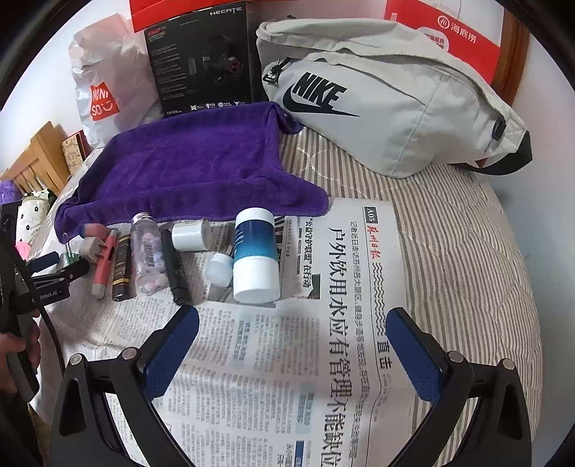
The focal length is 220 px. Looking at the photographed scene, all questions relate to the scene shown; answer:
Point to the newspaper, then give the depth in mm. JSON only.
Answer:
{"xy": [323, 359], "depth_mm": 147}

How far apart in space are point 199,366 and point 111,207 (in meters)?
0.215

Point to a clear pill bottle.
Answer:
(148, 257)

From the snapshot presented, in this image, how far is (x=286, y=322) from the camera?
0.168 meters

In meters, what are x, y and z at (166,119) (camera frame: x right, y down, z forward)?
(-0.227, -0.225, 0.305)

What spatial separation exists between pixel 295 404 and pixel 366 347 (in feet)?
0.228

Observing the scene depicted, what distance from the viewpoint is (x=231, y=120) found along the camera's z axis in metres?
0.317

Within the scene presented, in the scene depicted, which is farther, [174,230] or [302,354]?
[174,230]

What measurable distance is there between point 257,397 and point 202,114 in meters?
0.398

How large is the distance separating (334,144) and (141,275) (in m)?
0.300

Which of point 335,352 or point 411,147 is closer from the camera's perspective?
point 335,352

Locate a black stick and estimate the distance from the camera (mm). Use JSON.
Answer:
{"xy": [175, 268], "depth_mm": 173}

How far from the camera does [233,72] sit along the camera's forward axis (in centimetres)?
30.3

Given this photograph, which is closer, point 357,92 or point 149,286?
point 149,286

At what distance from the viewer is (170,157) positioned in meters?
0.286

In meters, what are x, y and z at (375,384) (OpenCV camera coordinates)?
(0.061, 0.104, 0.131)

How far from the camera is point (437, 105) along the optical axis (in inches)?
6.16

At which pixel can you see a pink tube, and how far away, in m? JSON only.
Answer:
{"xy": [104, 264], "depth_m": 0.182}

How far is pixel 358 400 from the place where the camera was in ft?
0.413

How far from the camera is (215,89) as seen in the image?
33.2 centimetres

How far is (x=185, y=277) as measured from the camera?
18.7 centimetres

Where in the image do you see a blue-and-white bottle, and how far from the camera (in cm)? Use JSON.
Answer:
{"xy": [256, 252], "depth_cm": 16.6}

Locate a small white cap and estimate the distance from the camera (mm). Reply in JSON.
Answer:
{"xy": [220, 269], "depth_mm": 174}
